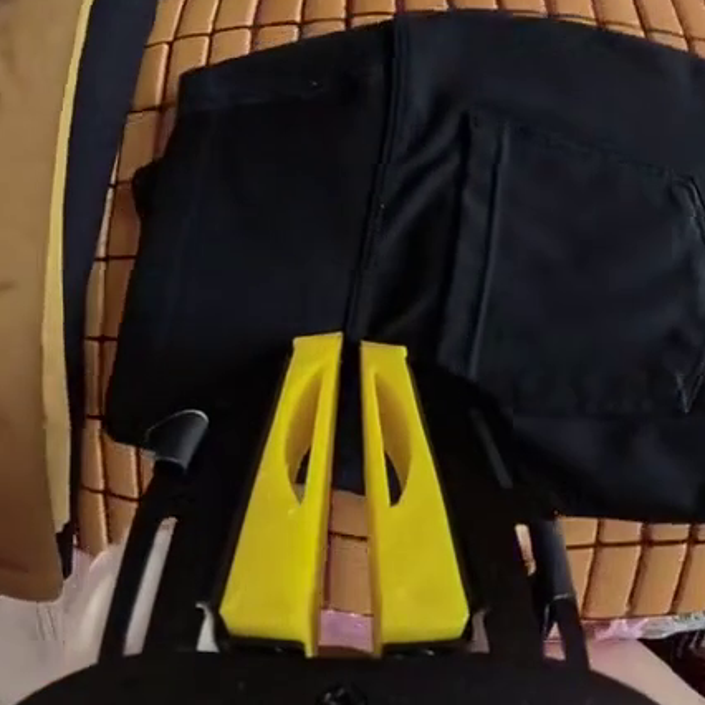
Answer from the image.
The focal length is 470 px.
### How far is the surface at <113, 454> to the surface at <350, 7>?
About 27.2cm apart.

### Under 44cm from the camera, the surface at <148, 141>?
yes

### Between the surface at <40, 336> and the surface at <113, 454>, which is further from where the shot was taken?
The surface at <113, 454> is the farther one.

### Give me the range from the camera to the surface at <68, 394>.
Looks like 21.8cm.

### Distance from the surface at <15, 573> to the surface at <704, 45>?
The distance is about 45.6cm.

